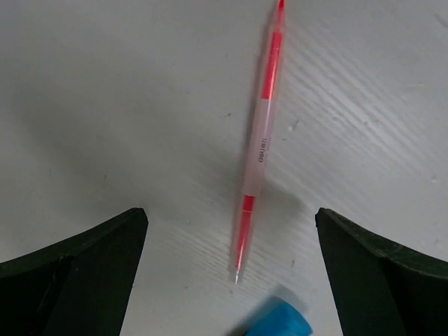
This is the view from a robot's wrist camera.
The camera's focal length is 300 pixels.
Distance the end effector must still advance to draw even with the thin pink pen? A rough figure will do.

29 mm

